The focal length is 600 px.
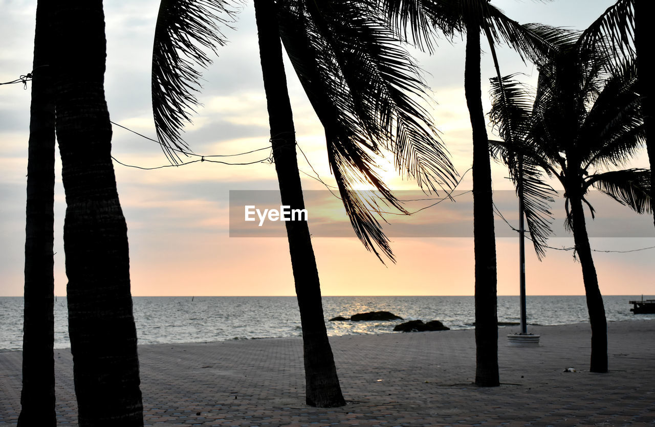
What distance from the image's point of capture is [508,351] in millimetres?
18609

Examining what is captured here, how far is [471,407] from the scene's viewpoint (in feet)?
27.7

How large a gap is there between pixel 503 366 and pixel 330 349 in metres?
7.31

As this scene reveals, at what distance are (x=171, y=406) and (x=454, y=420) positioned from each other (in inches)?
172

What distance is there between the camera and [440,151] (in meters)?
6.66

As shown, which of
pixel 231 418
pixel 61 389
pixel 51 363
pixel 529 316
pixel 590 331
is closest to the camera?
pixel 51 363

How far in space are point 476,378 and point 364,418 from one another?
11.9ft

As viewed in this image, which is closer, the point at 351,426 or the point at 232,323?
the point at 351,426

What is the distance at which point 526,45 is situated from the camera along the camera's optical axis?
31.5 feet

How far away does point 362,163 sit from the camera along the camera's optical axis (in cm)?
823

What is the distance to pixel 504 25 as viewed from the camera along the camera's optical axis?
24.6 feet

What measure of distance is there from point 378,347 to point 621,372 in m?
10.4

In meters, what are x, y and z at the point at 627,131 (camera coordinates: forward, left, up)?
(12.81, -6.45, 1.76)

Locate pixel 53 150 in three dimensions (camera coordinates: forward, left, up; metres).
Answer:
(6.59, 3.03, 0.70)

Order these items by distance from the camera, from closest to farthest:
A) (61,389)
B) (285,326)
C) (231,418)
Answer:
(231,418)
(61,389)
(285,326)

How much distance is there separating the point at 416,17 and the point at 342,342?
66.0 feet

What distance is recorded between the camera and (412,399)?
31.3 feet

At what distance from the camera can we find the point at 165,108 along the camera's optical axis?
807 cm

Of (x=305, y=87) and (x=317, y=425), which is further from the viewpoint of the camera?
(x=305, y=87)

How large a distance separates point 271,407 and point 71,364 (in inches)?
368

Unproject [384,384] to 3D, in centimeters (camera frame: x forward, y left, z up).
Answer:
(1170, -112, -336)

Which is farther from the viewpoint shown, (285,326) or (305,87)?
(285,326)

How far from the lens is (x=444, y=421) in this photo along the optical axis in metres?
7.48
